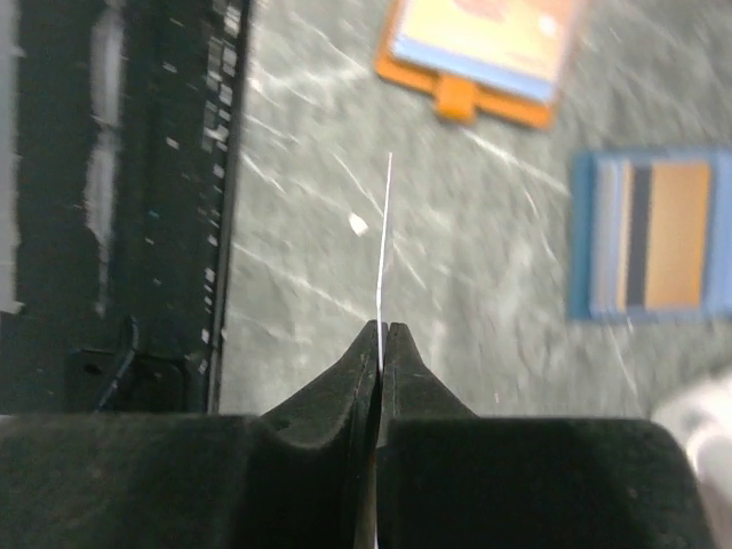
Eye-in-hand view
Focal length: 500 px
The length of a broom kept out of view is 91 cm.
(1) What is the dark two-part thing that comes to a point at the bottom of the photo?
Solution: The gripper's fingers
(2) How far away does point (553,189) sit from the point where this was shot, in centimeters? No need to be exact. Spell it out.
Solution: twenty-nine centimetres
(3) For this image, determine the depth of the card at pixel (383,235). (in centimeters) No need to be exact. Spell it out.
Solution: thirty centimetres
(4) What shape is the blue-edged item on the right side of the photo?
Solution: It is roughly rectangular.
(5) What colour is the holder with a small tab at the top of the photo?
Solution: Orange
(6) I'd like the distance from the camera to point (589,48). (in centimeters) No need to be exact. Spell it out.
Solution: twenty-seven centimetres
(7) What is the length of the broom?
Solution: The broom is 91 cm long.
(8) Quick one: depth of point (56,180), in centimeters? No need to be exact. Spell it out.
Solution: twenty-nine centimetres
